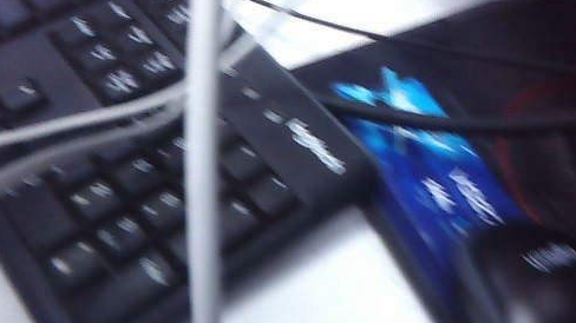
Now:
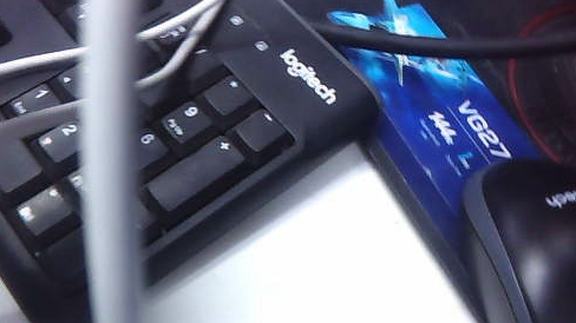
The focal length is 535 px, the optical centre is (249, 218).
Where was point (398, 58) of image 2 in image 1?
[398, 130]
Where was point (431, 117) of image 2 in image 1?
[429, 186]
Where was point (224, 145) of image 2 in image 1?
[239, 208]
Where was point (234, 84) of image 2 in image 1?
[247, 151]
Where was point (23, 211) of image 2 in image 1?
[57, 263]
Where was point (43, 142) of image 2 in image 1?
[75, 199]
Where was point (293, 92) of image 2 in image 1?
[301, 160]
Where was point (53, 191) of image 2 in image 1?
[85, 246]
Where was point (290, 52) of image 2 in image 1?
[299, 123]
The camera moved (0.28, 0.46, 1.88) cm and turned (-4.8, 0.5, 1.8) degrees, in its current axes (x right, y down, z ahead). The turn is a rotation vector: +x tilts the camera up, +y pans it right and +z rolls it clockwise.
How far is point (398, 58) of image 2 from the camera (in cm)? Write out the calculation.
In image 1: (398, 130)
Lens distortion: small
With the camera's turn undone = (398, 130) rotated by (4.8, -0.5, -1.8) degrees = (392, 79)
Parallax in y = 79 - 58 = 21 px
Pixels from centre = 79 - 218 = -139 px
Depth = (focal length × move down - pixels from centre × move ahead) / parallax = (535 × 0.46 - (-139) × 1.88) / 21 = (246.1 - (-261.32)) / 21 = 507.42 / 21 = 24.2 cm
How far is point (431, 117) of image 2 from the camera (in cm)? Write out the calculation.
In image 1: (429, 186)
Lens distortion: small
With the camera's turn undone = (429, 186) rotated by (4.8, -0.5, -1.8) degrees = (424, 135)
Parallax in y = 135 - 117 = 18 px
Pixels from centre = 135 - 218 = -83 px
Depth = (focal length × move down - pixels from centre × move ahead) / parallax = (535 × 0.46 - (-83) × 1.88) / 18 = (246.1 - (-156.04)) / 18 = 402.14 / 18 = 22.3 cm
